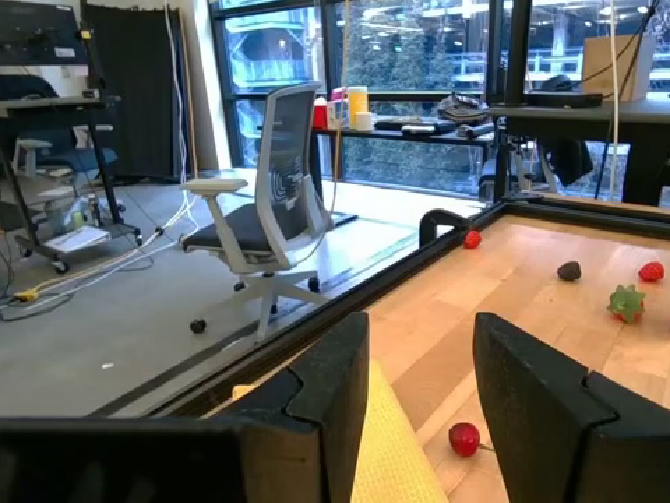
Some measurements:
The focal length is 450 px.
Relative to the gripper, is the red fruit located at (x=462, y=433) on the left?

No.

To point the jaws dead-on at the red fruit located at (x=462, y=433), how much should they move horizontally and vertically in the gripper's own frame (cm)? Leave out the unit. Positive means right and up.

4.7, -17.0

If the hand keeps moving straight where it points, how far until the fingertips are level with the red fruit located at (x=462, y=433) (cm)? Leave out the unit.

15.7

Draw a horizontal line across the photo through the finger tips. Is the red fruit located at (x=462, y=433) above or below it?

Below.

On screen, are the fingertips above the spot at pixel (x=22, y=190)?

No.

